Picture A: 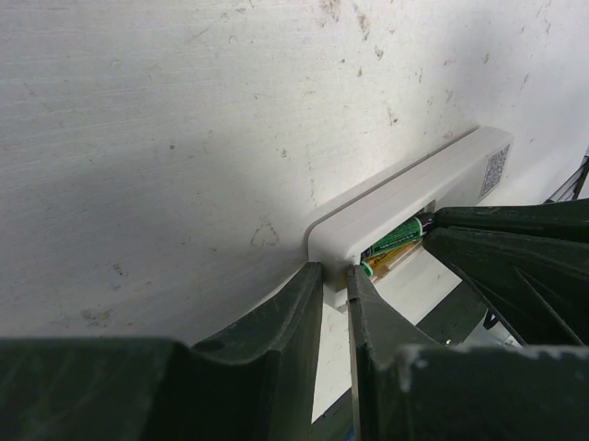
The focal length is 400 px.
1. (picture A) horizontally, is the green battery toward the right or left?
right
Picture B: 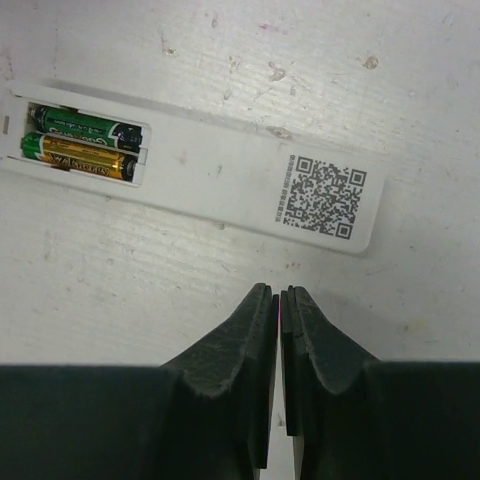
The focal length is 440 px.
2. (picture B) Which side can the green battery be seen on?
left
